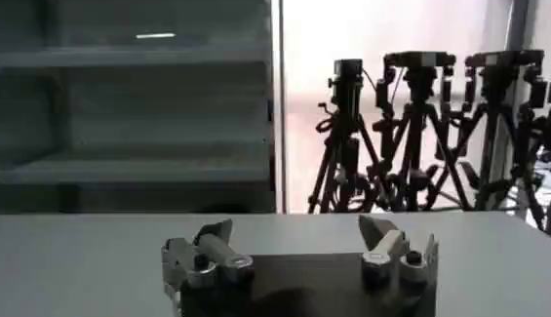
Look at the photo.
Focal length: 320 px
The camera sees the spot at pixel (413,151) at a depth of 112cm.
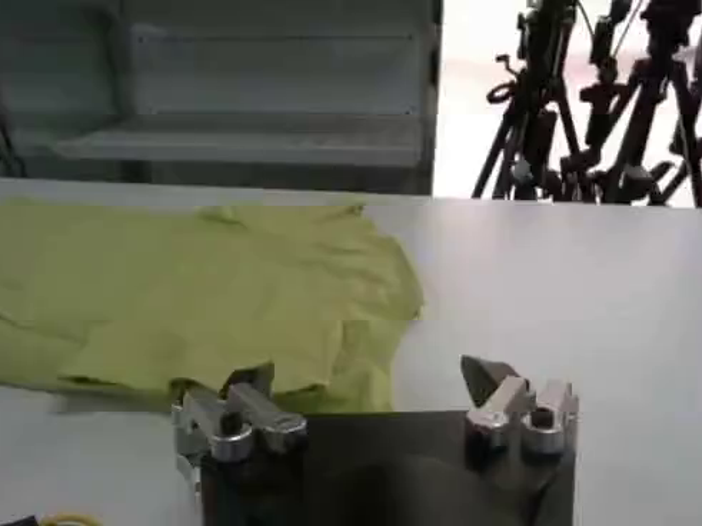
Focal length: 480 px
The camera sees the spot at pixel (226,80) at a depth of 139cm.
